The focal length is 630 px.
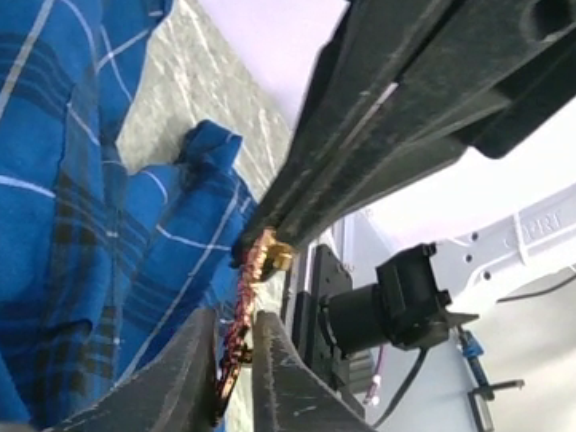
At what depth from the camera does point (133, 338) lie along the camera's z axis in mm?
342

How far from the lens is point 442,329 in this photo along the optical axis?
56.2 centimetres

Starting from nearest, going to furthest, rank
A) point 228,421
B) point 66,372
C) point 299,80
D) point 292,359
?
point 292,359 → point 66,372 → point 228,421 → point 299,80

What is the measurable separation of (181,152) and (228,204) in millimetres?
91

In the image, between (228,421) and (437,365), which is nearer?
(228,421)

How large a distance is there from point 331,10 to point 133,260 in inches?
18.61

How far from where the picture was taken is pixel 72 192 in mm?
242

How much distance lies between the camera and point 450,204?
0.898 metres

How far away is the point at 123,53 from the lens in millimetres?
466

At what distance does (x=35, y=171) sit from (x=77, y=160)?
2.6cm

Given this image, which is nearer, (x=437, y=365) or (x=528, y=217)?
(x=528, y=217)

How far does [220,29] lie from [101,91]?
12.00 inches

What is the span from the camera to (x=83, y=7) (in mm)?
322

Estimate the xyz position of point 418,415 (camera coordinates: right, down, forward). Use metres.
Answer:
(0.169, 0.258, 0.802)

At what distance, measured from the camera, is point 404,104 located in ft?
0.422

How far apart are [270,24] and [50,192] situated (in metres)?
0.552

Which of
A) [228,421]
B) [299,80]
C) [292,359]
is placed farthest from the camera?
[299,80]

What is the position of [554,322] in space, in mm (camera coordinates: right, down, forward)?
(508, 205, 1201)

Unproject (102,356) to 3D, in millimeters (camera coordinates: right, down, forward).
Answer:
(-61, 46, 200)

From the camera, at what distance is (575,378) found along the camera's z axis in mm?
1299

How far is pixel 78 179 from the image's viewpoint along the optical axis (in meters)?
0.252

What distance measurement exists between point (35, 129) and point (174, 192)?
0.186 m

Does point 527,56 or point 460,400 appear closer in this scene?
point 527,56
